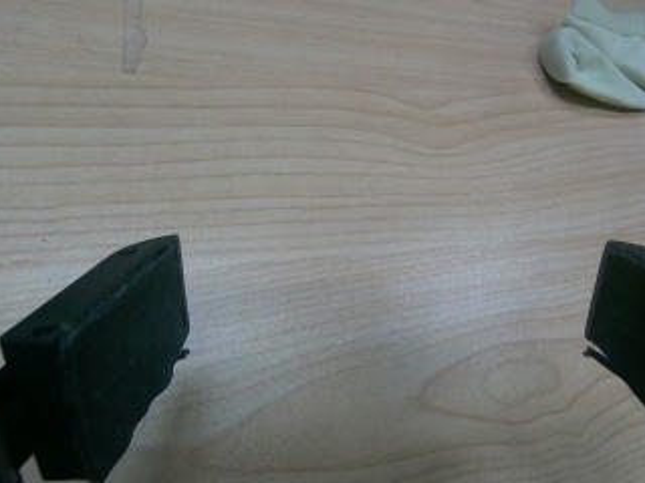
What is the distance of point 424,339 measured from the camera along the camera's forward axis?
12.6cm

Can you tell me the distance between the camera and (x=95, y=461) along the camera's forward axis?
0.064m

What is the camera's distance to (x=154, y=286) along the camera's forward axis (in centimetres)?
7.9

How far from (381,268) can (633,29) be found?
23.8 cm

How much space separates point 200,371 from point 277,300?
0.028 meters

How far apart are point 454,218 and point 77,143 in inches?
5.18

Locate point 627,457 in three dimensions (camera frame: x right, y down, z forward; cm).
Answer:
(8.3, 5.9, 11.4)

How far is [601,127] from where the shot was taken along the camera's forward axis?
20.8 cm

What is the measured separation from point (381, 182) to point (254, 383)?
85 millimetres

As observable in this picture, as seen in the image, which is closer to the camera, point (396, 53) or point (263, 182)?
point (263, 182)

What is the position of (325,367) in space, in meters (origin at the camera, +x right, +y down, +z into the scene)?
(0.001, 0.034, 0.117)

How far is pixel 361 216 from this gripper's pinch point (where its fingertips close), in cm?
4.0

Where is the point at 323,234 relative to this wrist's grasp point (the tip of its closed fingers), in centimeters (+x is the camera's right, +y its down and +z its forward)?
(-1.5, -1.0, 3.0)

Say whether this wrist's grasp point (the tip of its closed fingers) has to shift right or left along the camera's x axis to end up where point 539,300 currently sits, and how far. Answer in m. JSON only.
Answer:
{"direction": "right", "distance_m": 0.055}

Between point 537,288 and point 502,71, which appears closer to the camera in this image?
point 537,288

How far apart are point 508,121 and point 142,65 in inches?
6.29

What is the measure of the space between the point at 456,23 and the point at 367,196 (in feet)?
0.510

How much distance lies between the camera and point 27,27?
182 millimetres

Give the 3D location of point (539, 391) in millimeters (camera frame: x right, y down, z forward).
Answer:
(62, 43, 121)

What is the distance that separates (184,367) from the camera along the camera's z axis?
11.2 centimetres

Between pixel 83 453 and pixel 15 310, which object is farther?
pixel 15 310

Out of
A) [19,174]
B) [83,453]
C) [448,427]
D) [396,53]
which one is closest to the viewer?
[83,453]

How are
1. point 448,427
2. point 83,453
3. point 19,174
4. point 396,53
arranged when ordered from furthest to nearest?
point 396,53, point 19,174, point 448,427, point 83,453

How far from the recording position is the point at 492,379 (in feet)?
0.399

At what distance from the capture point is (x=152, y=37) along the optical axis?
0.191m

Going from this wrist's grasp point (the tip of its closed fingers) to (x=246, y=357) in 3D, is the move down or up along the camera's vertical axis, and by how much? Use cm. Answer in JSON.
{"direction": "down", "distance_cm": 2.3}

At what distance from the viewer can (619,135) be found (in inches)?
8.10
